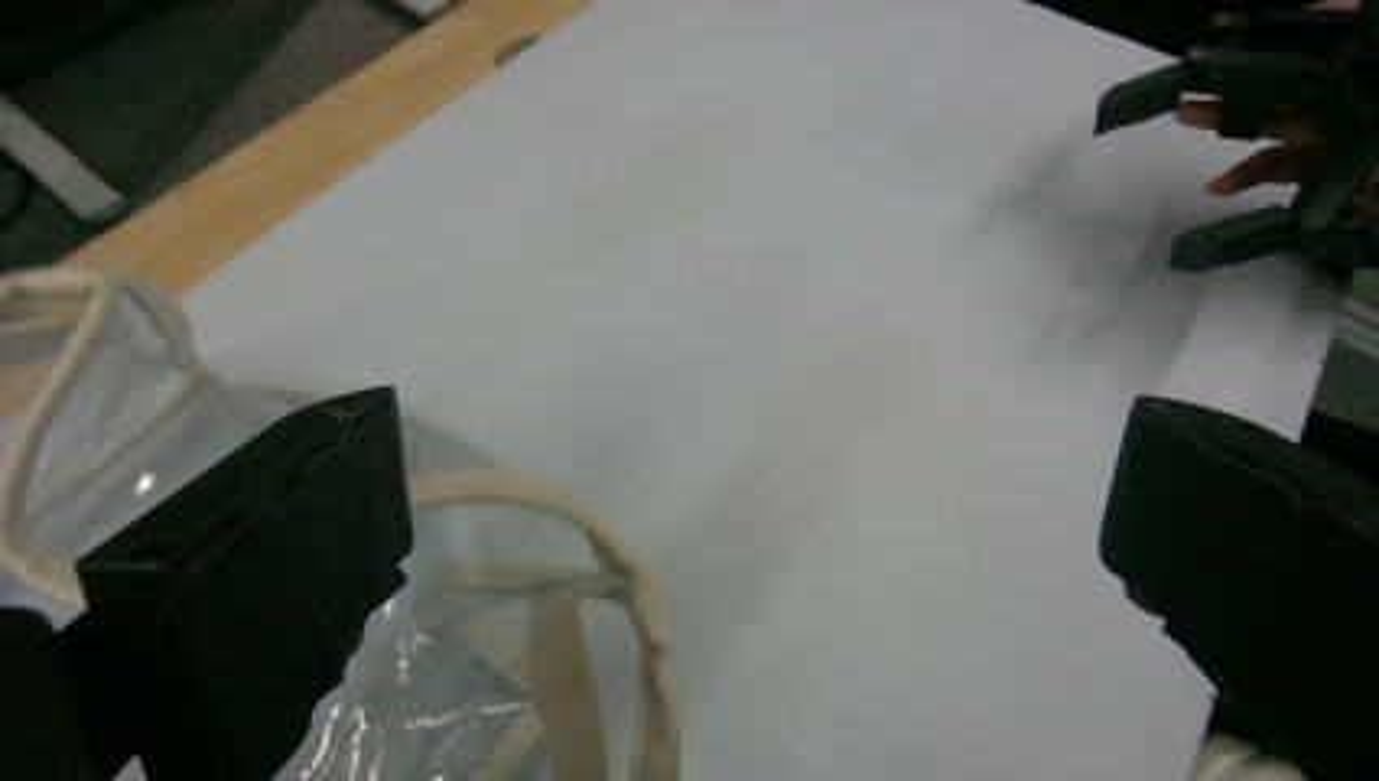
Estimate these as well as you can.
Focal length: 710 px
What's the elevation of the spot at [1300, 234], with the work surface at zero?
0.089 metres
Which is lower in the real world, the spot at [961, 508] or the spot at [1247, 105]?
the spot at [961, 508]
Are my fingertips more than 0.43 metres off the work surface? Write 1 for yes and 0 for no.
0
